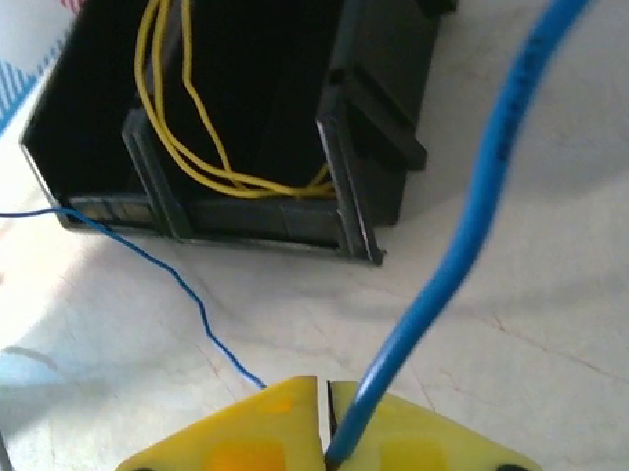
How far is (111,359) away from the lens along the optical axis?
335 millimetres

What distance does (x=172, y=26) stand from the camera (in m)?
0.263

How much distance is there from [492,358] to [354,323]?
64 millimetres

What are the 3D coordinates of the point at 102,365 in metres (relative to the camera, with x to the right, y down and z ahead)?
(-0.130, 0.080, 0.339)

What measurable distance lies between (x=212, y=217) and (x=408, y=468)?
8.11 inches

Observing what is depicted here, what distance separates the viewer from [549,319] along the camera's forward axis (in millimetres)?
203

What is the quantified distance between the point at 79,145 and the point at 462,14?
25.2 cm

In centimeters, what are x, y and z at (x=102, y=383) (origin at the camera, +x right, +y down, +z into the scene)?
(-12.8, 8.9, 33.3)

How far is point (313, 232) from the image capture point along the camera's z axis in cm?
23.3

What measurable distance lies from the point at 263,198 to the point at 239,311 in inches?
2.91

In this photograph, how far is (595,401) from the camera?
0.613 ft

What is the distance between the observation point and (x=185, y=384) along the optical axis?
0.966 ft

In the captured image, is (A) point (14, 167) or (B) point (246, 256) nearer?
(B) point (246, 256)

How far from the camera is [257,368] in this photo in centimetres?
27.1

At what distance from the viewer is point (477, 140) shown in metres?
0.245

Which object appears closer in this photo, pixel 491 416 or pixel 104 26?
pixel 491 416

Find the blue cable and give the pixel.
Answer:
(512,120)
